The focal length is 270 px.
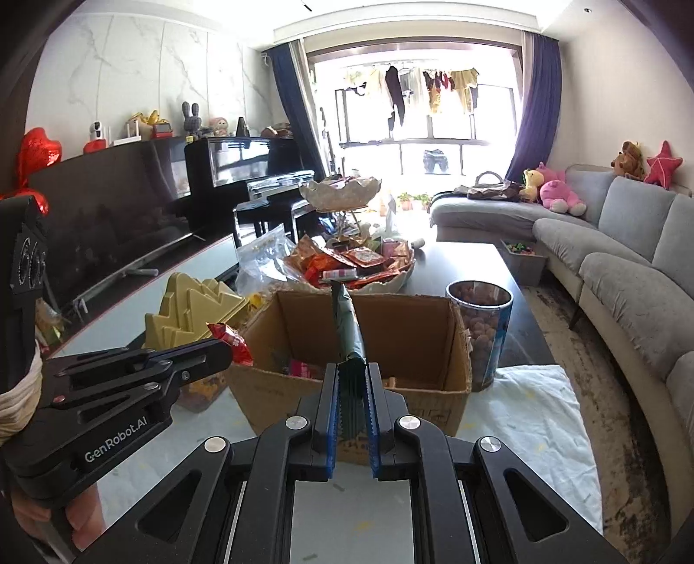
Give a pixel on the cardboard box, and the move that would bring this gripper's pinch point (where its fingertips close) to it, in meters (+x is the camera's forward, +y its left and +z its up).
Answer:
(405,332), offset (0.200, -0.067, -0.006)

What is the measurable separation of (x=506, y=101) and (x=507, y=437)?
11.959 feet

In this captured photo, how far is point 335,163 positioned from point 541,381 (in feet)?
12.842

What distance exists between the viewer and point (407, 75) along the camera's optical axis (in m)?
2.260

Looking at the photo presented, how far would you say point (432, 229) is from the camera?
183.4cm

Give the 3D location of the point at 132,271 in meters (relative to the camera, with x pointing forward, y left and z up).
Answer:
(1.137, 1.240, 0.153)

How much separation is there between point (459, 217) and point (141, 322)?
1985 millimetres

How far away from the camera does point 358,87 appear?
2.695 m

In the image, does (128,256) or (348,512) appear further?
(128,256)

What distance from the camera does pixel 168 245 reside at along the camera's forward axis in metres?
1.390

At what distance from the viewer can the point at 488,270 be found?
0.718 metres

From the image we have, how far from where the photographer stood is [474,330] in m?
0.314

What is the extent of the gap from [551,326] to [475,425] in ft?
3.636

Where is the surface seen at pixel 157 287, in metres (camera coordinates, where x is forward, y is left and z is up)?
(1.081, 0.966, 0.057)

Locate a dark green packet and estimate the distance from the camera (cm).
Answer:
(347,321), 13.3 cm

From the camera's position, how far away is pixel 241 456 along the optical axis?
0.064m

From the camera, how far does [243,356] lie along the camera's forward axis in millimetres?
165

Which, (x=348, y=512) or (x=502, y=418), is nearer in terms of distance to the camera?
(x=348, y=512)

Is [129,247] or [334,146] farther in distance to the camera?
[334,146]
